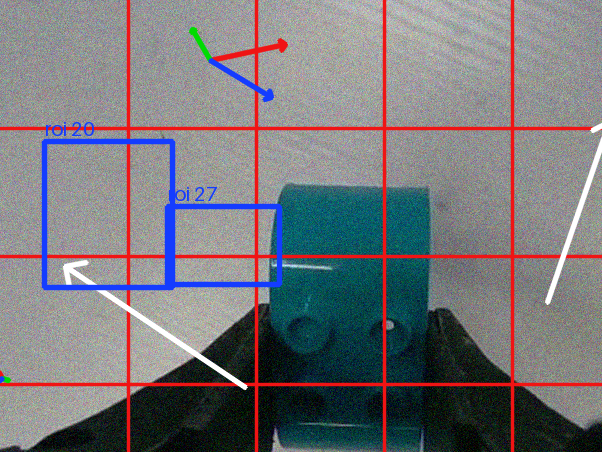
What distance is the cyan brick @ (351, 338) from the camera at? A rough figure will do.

12 cm.

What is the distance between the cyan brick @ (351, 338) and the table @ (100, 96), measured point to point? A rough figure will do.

14 cm.

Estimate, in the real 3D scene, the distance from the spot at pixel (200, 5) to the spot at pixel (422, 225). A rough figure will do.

13 cm.

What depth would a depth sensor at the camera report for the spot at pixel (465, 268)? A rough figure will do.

21 cm.

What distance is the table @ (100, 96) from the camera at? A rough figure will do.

22 cm.

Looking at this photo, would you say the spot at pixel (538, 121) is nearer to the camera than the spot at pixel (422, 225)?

No.

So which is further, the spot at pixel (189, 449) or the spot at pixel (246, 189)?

The spot at pixel (246, 189).

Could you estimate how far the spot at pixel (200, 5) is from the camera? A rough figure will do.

21 cm.

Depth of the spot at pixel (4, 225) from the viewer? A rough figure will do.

24 cm.

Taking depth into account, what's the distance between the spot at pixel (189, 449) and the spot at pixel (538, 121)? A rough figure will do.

16 cm.

